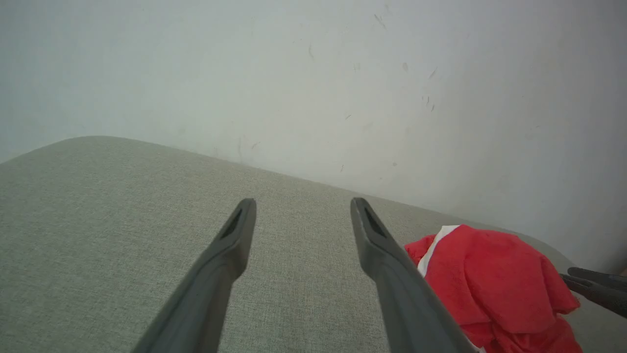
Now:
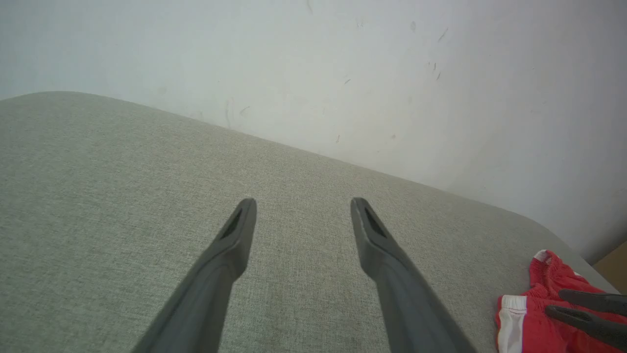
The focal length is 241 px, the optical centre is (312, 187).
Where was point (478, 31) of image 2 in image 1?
[466, 67]
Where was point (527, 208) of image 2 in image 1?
[533, 227]
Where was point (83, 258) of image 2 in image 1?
[125, 288]
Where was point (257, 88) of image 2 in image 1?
[267, 126]
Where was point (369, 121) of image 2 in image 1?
[370, 151]
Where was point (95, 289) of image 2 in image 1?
[136, 314]
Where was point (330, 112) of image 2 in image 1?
[334, 144]
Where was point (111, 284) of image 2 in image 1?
[149, 310]
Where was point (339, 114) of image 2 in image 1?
[342, 146]
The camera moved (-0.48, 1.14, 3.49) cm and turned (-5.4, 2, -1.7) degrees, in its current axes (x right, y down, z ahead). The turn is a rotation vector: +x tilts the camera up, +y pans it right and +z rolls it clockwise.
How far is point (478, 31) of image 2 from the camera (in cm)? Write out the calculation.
In image 1: (466, 67)
Lens distortion: too large to triangulate
Depth by eye ≈ 45.1 cm
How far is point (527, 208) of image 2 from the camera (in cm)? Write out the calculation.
In image 1: (533, 227)
Lens distortion: too large to triangulate
Depth by eye ≈ 71.0 cm
